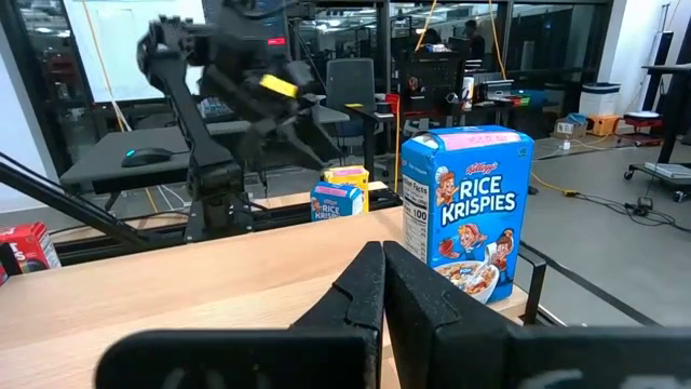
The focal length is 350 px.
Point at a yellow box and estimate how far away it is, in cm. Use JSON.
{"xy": [349, 174], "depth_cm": 63.1}
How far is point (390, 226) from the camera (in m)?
0.39
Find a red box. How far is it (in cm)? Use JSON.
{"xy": [27, 237], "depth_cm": 46.6}
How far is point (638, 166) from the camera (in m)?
3.25
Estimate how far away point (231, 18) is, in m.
0.43
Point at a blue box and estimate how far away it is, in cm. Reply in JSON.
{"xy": [466, 162], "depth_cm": 21.2}
